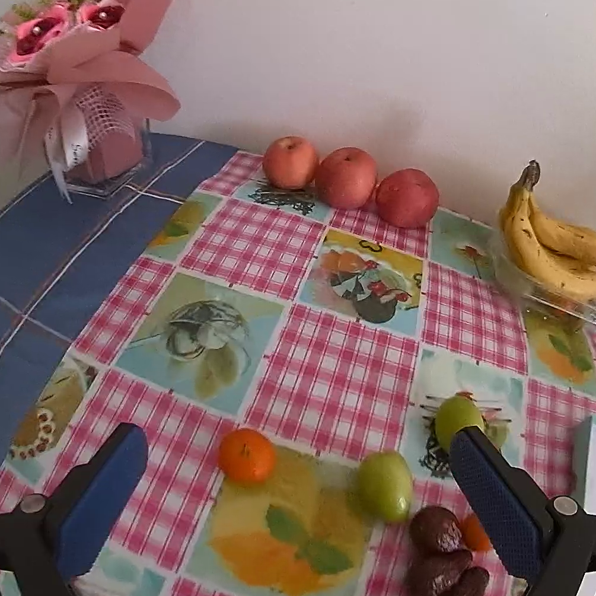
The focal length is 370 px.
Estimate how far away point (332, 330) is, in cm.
32.6
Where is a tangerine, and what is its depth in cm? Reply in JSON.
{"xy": [248, 456], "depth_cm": 22.2}
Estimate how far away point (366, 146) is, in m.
0.457
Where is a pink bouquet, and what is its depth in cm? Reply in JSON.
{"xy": [73, 108], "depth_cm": 28.5}
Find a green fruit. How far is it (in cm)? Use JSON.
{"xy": [383, 478], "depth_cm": 21.7}
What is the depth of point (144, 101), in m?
0.278
